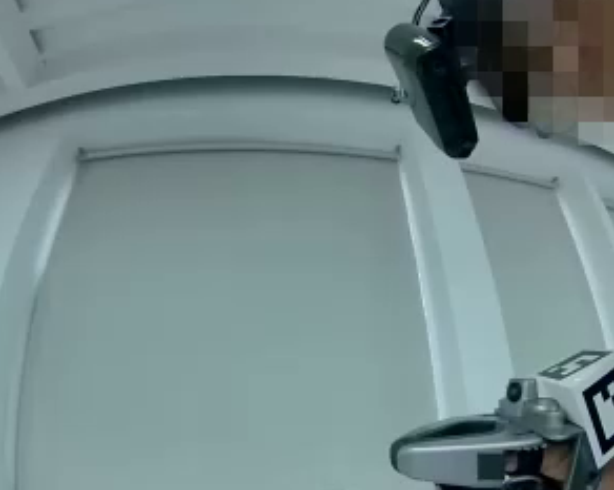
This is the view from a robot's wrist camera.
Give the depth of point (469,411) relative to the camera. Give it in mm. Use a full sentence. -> In camera coordinates, point (469,411) has a depth of 782 mm.
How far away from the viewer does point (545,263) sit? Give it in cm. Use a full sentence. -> Point (545,263) is at a depth of 133.2 cm.
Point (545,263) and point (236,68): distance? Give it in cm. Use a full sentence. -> The distance separating point (545,263) and point (236,68) is roughly 165.1 cm.
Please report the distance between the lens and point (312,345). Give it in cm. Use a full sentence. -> From where the picture was taken, point (312,345) is about 103.7 cm away.
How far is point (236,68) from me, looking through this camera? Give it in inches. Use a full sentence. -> The distance between the lens and point (236,68) is 52.5 in.
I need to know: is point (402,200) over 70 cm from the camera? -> yes
